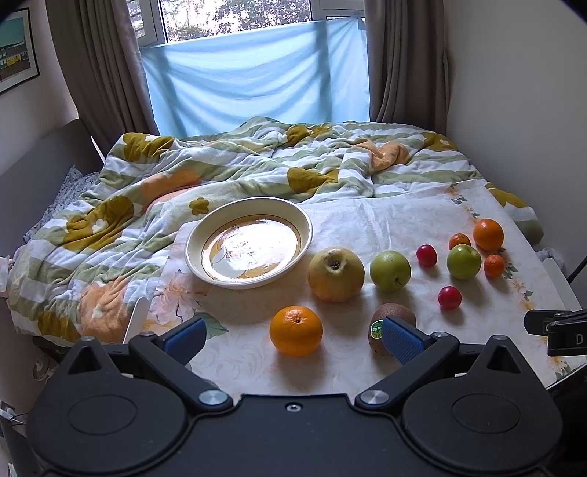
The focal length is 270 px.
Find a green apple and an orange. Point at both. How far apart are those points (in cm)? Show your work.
Green apple: pixel (463, 260), depth ≈ 31.5 cm
Orange: pixel (294, 328), depth ≈ 27.2 cm
Difference in the image plane ≈ 23.6 cm
Depth difference = 31.5 - 27.2 = 4.3 cm
Distance = √(difference in the image plane² + depth difference²) = √(23.6² + 4.3²) = 24.0 cm
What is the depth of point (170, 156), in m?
0.928
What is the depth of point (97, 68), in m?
0.907
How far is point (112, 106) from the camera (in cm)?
107.2
